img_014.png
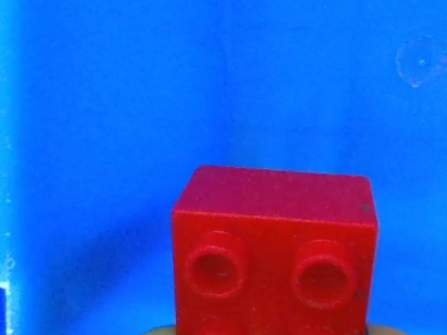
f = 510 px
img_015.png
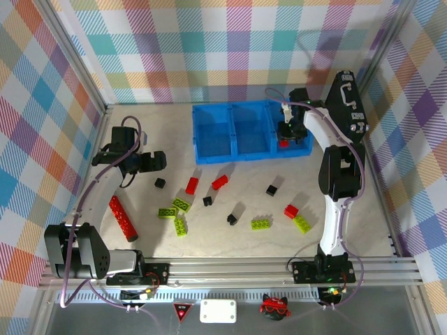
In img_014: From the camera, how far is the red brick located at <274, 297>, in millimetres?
78 millimetres.

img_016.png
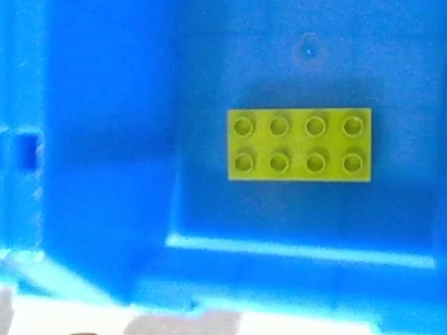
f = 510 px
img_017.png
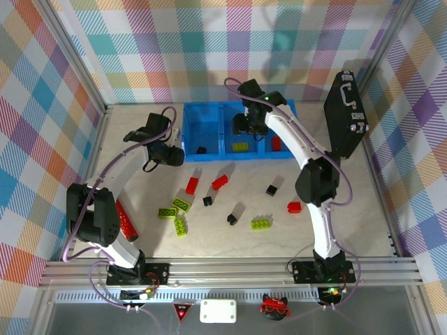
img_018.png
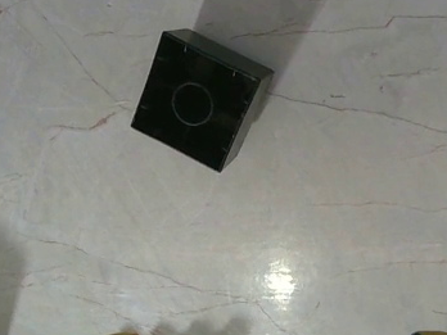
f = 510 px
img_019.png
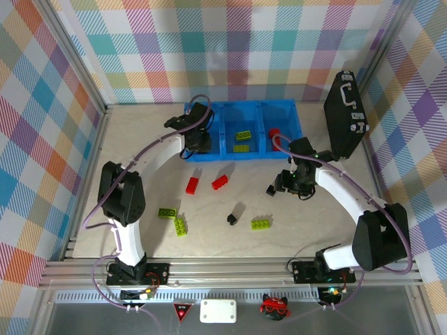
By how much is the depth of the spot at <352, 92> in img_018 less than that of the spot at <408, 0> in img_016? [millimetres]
66 millimetres.

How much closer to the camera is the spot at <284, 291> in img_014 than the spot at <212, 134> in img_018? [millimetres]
74 millimetres.

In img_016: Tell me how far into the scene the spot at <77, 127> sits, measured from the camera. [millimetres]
168 millimetres.

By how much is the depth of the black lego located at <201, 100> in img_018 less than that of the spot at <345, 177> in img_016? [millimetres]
66 millimetres.

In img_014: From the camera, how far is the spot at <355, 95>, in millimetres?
160 millimetres.

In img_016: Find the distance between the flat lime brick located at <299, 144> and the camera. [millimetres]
221 millimetres.

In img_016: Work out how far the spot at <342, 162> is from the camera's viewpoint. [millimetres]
213 millimetres.

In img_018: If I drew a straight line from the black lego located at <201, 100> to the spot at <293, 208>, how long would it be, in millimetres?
53 millimetres.

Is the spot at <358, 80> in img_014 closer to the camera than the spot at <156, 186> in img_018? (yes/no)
Yes.

